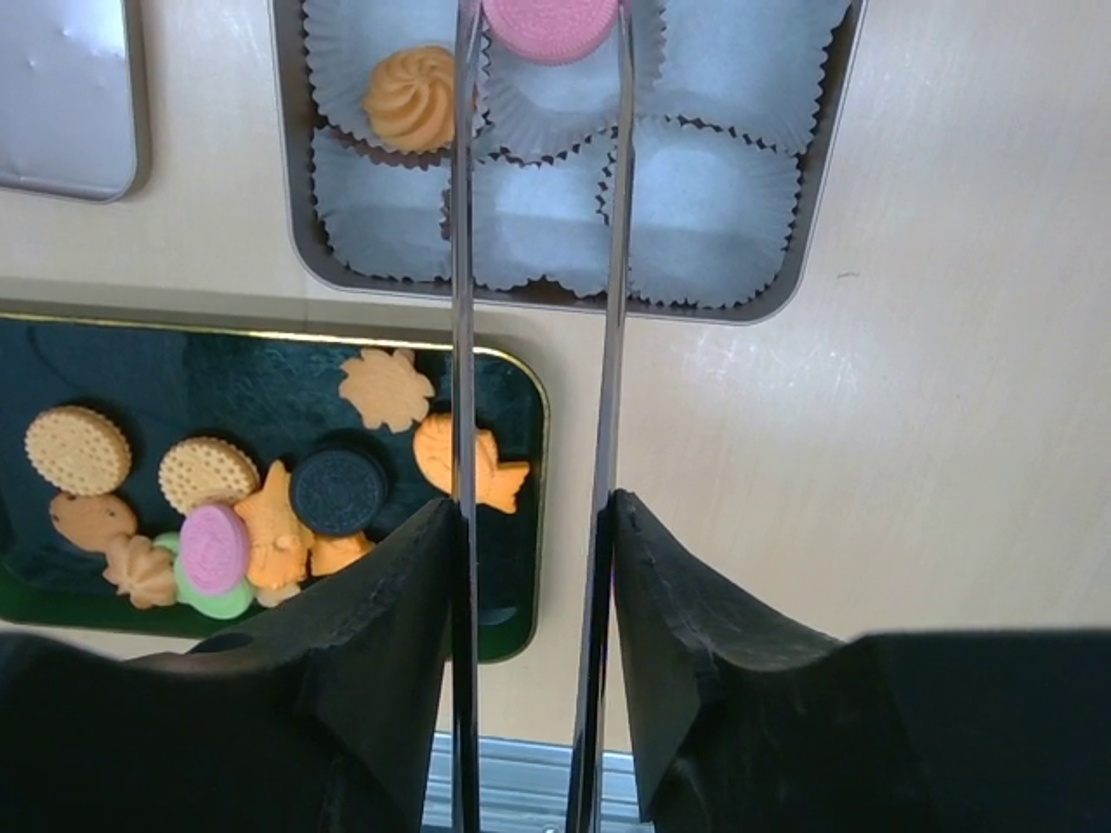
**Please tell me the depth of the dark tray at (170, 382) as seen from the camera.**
32.5 cm

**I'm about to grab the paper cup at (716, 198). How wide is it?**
6.0 cm

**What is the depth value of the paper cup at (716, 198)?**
25.7 cm

